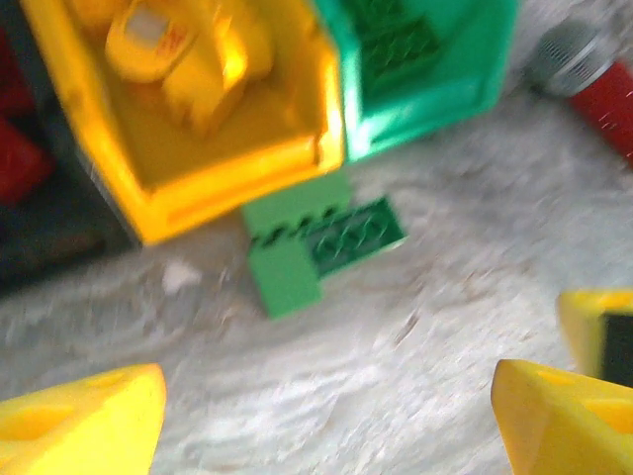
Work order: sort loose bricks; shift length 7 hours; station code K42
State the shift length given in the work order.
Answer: The shift length is 7 hours.
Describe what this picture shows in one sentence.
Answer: A slightly blurry view from above shows green toy bricks on a grey marbled surface next to colourful open bins, with yellow gripper fingers at the lower edges.
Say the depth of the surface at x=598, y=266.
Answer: 30 centimeters
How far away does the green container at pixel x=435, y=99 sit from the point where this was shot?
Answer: 24 centimeters
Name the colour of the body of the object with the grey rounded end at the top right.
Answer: Red
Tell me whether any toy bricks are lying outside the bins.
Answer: Yes, some are.
